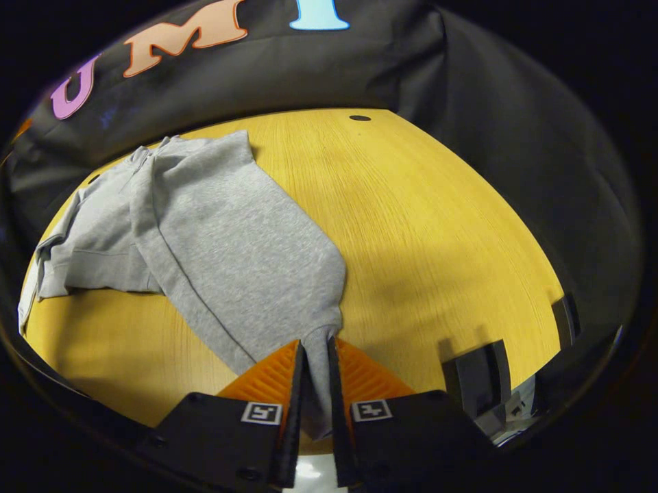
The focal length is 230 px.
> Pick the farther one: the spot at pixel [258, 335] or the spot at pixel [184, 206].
spot at pixel [184, 206]
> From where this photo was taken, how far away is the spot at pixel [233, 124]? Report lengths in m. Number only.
0.49
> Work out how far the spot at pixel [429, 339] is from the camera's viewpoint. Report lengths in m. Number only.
0.15
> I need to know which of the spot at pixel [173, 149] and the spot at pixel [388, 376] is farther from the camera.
spot at pixel [173, 149]
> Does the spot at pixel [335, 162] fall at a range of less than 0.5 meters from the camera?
yep
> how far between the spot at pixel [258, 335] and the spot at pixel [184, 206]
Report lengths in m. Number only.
0.19
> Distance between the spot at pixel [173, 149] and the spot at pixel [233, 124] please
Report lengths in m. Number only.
0.23
